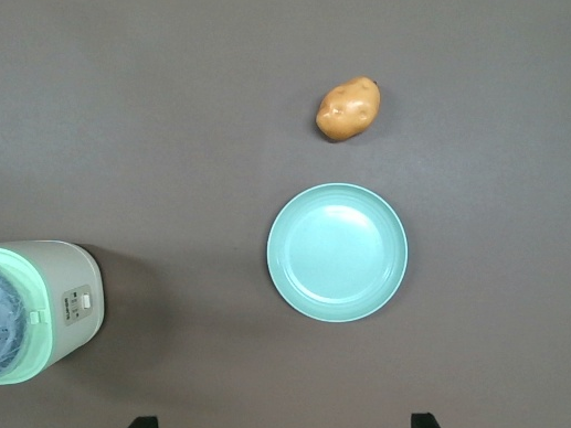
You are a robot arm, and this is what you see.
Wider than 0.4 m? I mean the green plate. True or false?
False.
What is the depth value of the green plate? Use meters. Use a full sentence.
The distance between the lens and the green plate is 0.617 m.
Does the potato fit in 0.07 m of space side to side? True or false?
False.
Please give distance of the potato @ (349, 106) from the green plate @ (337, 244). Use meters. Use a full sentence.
A string stretched from the potato @ (349, 106) to the green plate @ (337, 244) would measure 0.189 m.
